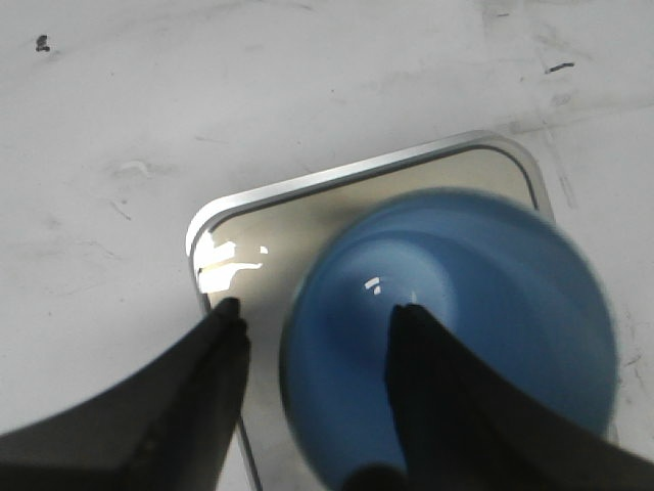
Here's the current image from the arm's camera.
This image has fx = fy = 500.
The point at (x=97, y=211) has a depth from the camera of 221mm.
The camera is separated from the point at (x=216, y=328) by 105mm.
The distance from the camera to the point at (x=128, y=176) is 222mm.
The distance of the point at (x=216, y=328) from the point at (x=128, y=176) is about 140mm.
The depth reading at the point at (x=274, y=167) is 224mm.
